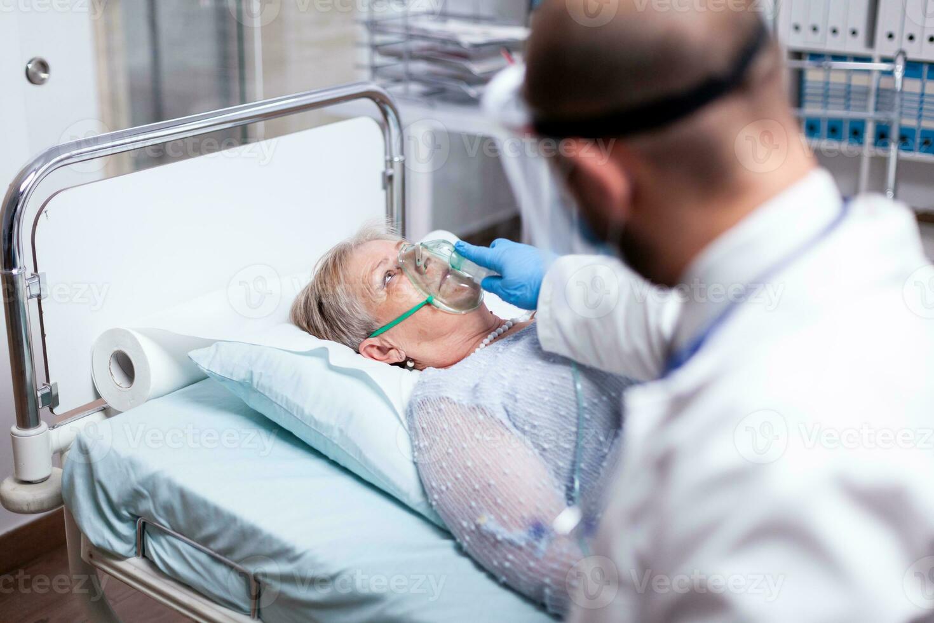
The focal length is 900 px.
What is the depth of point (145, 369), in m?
1.619
